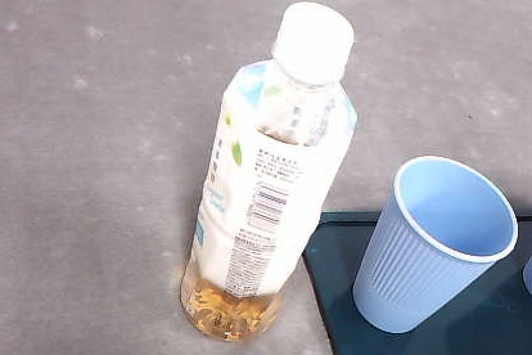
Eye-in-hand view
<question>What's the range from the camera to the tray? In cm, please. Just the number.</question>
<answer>44.2</answer>
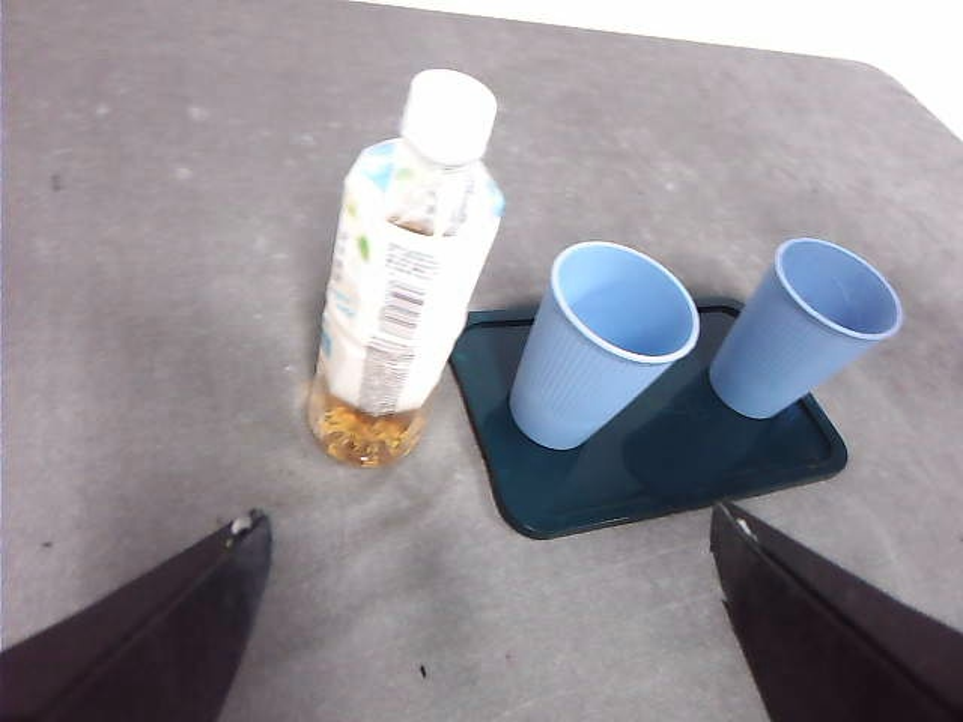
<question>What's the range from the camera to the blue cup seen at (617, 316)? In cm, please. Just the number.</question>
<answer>40.4</answer>
